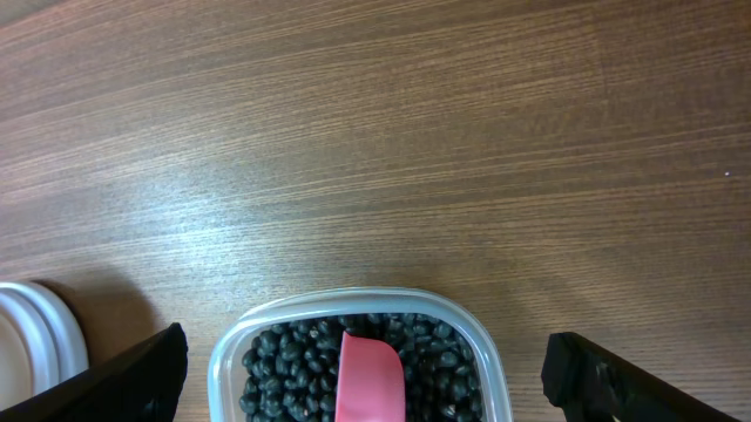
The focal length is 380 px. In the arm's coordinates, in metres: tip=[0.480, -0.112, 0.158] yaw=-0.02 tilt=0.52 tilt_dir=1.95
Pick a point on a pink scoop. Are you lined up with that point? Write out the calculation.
Pink scoop: at (371, 373)
Going straight down, the gripper lands at: (414, 289)
Gap right in the image: about -0.020 m
Gap up in the image: about -0.040 m
Image right, in the arm's axes = (cos(yaw), sin(yaw)) = (cos(-0.02), sin(-0.02)) = (1.000, -0.020)
Image up, in the arm's axes = (-sin(yaw), cos(yaw)) = (0.020, 1.000)
Move = gap right * image right + gap up * image up = -0.020 * (1.000, -0.020) + (-0.040) * (0.020, 1.000) = (-0.021, -0.040) m
New position = tip + move = (0.480, -0.112) + (-0.021, -0.040) = (0.459, -0.152) m
Length of the move = sqrt((-0.021)^2 + (-0.040)^2) = 0.045 m
Lined up (within 0.02 m)? 0.045 >= 0.02, so no
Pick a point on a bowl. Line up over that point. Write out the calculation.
Bowl: at (356, 299)
Going straight down, the gripper lands at: (414, 289)
Gap right in the image: about -0.030 m
Gap up in the image: about -0.006 m
Image right, in the arm's axes = (cos(yaw), sin(yaw)) = (cos(-0.02), sin(-0.02)) = (1.000, -0.020)
Image up, in the arm's axes = (-sin(yaw), cos(yaw)) = (0.020, 1.000)
Move = gap right * image right + gap up * image up = -0.030 * (1.000, -0.020) + (-0.006) * (0.020, 1.000) = (-0.030, -0.005) m
New position = tip + move = (0.480, -0.112) + (-0.030, -0.005) = (0.450, -0.117) m
Length of the move = sqrt((-0.030)^2 + (-0.005)^2) = 0.030 m
Lined up already (within 0.02 m)? 0.030 >= 0.02, so no
